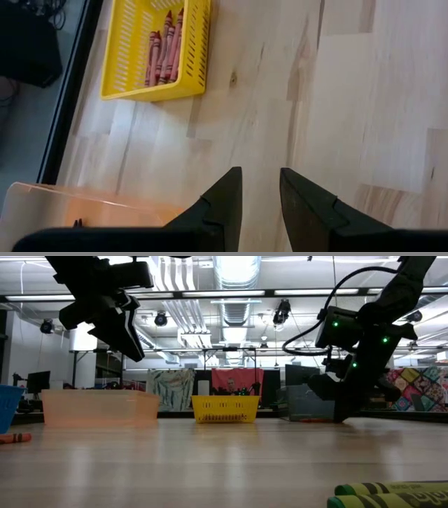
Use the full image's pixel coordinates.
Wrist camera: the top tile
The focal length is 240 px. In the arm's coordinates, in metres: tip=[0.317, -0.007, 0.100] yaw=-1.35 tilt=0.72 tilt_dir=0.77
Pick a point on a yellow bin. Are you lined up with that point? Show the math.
Yellow bin: at (195, 55)
Spot straight below the gripper: (304, 187)
Gap right in the image ~ -0.095 m
Gap up in the image ~ 0.132 m
Image right, in the arm's axes = (cos(yaw), sin(yaw)) = (cos(-1.35), sin(-1.35)) = (0.219, -0.976)
Image up, in the arm's axes = (-sin(yaw), cos(yaw)) = (0.976, 0.219)
Move = gap right * image right + gap up * image up = -0.095 * (0.219, -0.976) + 0.132 * (0.976, 0.219) = (0.108, 0.122) m
Goal = tip + move = (0.317, -0.007) + (0.108, 0.122) = (0.425, 0.115) m
Length of the move = sqrt(0.108**2 + 0.122**2) = 0.163 m
Lined up (within 0.02 m)? 0.163 >= 0.02, so no
